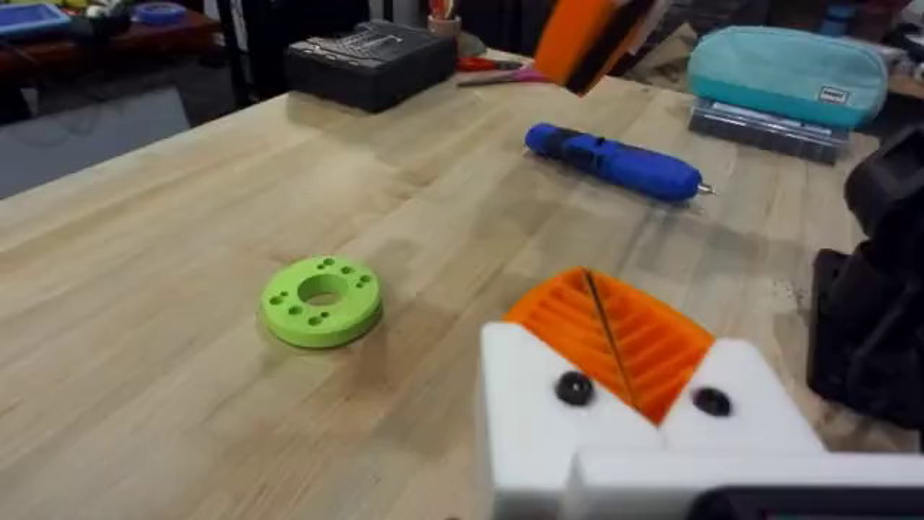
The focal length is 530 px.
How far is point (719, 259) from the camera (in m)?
0.50
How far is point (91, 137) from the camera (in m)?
1.34
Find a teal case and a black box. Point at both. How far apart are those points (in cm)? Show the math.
Teal case: at (787, 72), depth ≈ 69.5 cm
Black box: at (367, 58), depth ≈ 73.0 cm
Difference across the image ≈ 56.3 cm
Depth difference = 73.0 − 69.5 = 3.5 cm
Distance = √(difference across the image² + depth difference²) = √(56.3² + 3.5²) = 56.4 cm
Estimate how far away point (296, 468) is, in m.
0.31
